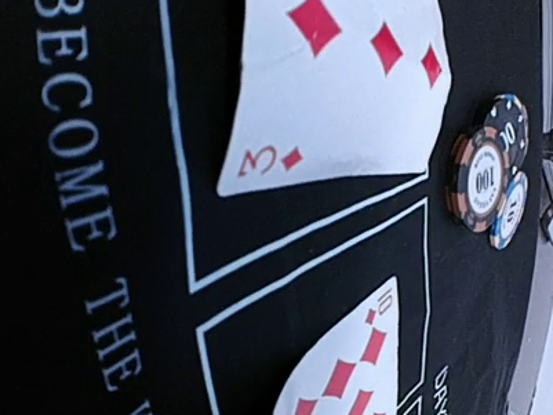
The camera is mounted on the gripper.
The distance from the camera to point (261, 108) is 7 cm.
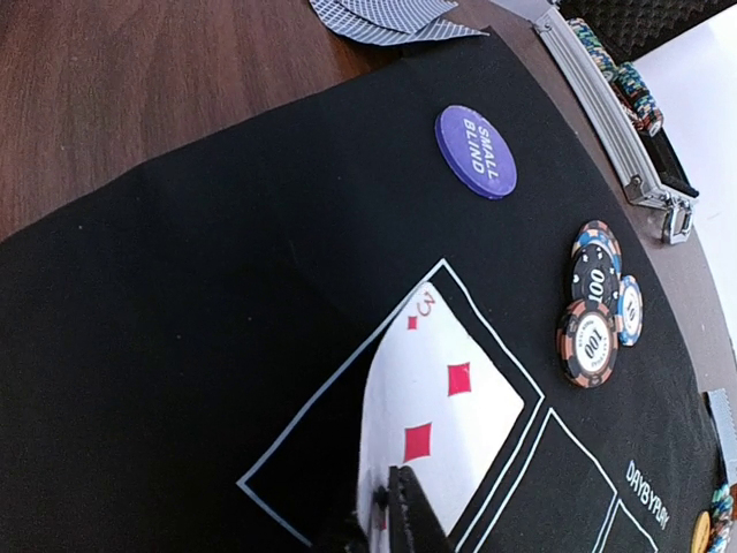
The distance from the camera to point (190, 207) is 9 cm.
